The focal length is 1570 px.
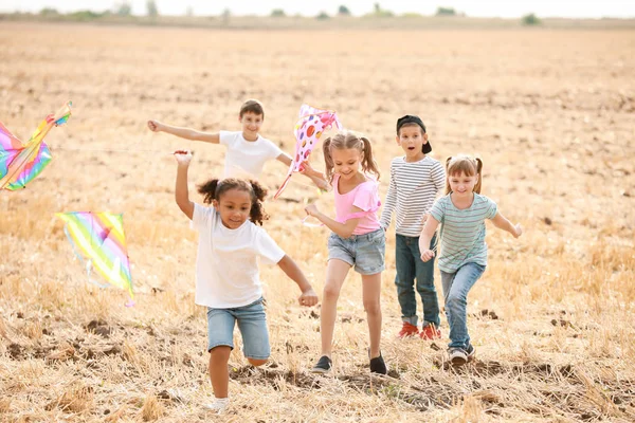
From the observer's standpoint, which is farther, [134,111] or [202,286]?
[134,111]

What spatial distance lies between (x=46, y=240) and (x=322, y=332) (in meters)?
7.76

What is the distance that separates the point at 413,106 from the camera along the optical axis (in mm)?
45969

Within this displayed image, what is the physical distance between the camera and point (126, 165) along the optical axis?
28609 mm

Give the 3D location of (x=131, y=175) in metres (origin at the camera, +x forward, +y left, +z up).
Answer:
(27.03, 3.21, 0.63)

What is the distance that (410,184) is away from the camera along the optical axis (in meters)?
12.9

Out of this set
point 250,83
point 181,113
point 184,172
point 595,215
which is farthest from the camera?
point 250,83

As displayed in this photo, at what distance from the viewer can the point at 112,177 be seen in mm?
26719

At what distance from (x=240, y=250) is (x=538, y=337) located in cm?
364

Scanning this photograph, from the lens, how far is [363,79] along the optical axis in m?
59.6

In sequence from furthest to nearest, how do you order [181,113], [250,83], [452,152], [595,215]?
[250,83]
[181,113]
[452,152]
[595,215]

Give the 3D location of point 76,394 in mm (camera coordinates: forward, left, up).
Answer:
(10289, 1582, -1206)

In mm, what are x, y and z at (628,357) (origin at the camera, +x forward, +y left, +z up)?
(11352, -2251, -1062)

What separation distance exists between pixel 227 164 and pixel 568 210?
9.72 meters

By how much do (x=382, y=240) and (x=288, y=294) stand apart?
3.69 metres

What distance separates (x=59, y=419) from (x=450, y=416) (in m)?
2.43

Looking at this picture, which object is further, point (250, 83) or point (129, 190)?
point (250, 83)

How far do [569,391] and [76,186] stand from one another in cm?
1586

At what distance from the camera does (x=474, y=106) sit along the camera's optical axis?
4600cm

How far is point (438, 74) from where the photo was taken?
6419 cm

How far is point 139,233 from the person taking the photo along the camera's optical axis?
19.3m

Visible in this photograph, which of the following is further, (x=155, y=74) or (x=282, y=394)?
(x=155, y=74)

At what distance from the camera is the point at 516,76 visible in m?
61.2
